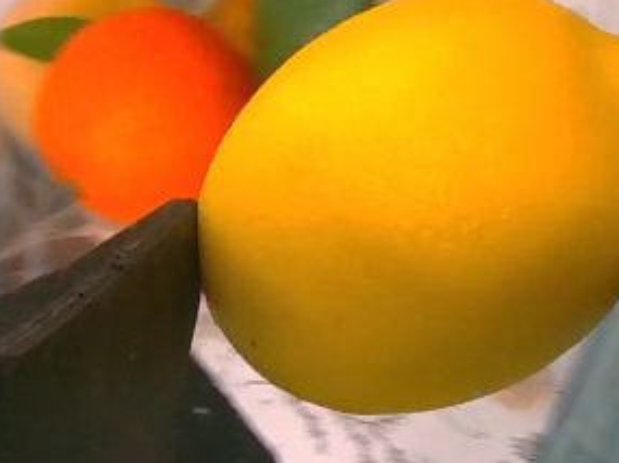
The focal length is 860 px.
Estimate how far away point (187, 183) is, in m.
0.277
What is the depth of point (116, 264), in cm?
11.0
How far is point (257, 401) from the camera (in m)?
0.376
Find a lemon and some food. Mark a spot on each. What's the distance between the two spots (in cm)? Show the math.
Lemon: at (428, 201), depth ≈ 11.5 cm
Food: at (140, 96), depth ≈ 26.7 cm
Offset across the image ≈ 9.3 cm
Depth offset = 26.7 - 11.5 = 15.2 cm
Total distance = sqrt(offset across the image^2 + depth offset^2) = sqrt(9.3^2 + 15.2^2) = 17.8 cm
